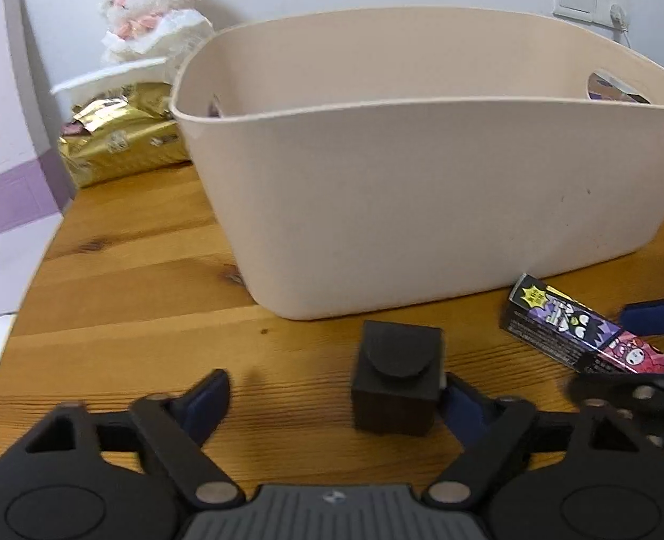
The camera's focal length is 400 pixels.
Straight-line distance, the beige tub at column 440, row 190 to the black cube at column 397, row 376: 7 cm.
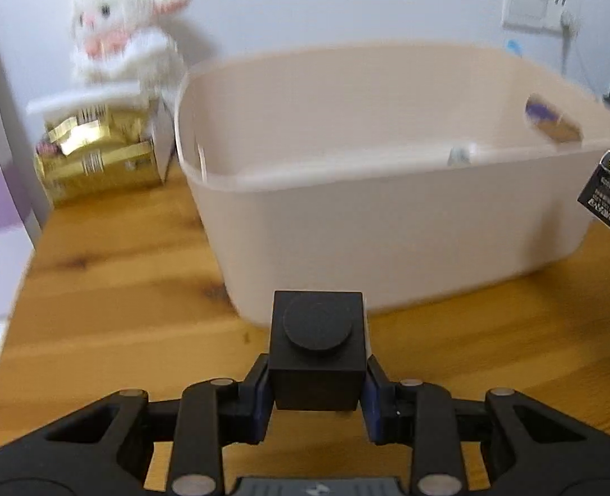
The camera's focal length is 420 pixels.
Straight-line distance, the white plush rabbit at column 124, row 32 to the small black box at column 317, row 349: 45 cm.
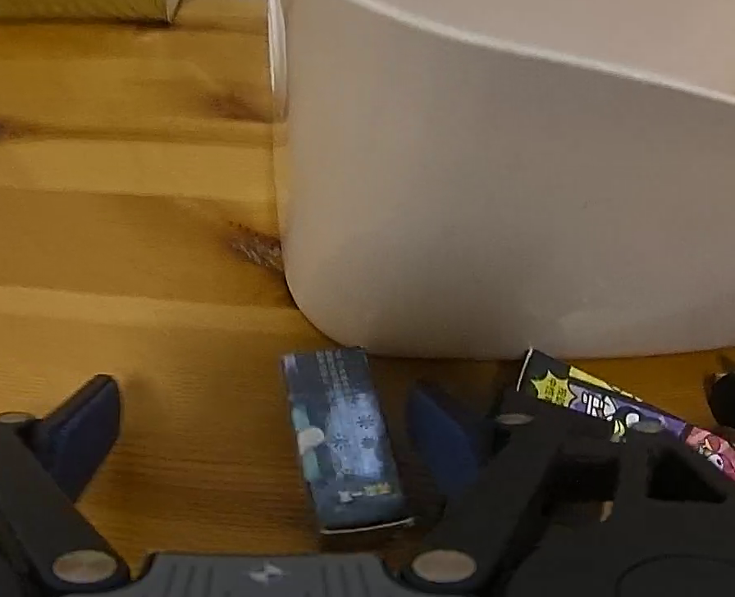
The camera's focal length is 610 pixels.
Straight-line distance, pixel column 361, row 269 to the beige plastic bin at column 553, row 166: 6 cm.
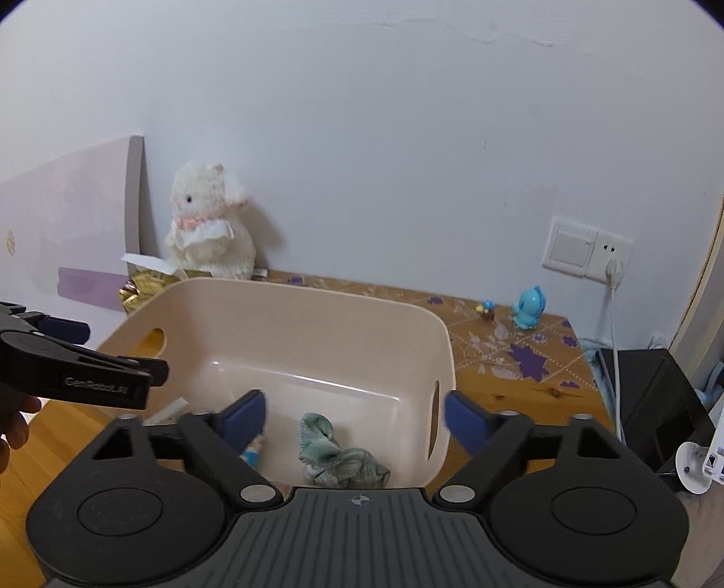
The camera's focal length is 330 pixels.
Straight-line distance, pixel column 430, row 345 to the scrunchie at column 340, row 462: 14 cm.
